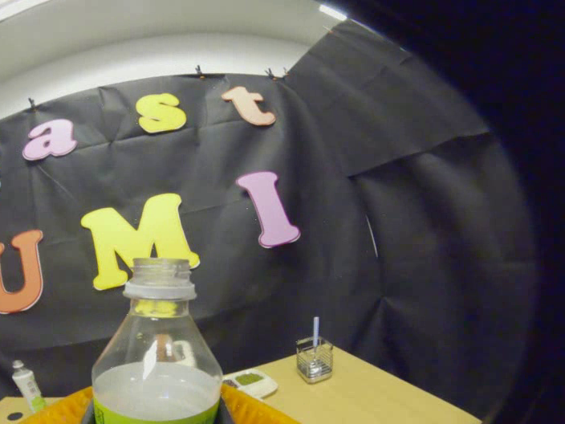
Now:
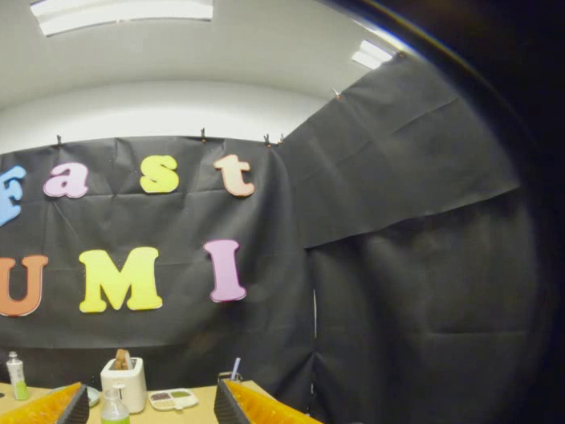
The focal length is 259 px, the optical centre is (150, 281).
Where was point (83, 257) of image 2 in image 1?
[87, 220]
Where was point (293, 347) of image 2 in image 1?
[362, 295]
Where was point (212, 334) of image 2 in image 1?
[266, 292]
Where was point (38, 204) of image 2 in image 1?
[20, 173]
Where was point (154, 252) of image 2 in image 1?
[175, 198]
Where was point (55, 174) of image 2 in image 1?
[34, 136]
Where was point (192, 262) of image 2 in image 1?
[225, 203]
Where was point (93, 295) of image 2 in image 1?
[108, 265]
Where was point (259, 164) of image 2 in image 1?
[271, 94]
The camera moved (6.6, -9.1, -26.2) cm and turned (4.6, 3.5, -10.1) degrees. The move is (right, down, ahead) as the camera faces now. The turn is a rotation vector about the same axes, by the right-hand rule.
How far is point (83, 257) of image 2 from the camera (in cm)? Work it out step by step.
Same point in image 1: (87, 220)
Lens distortion: too large to triangulate
Depth by eye ≈ 109.4 cm
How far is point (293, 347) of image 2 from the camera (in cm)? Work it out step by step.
Same point in image 1: (362, 295)
Lens distortion: too large to triangulate
Depth by eye ≈ 100.3 cm
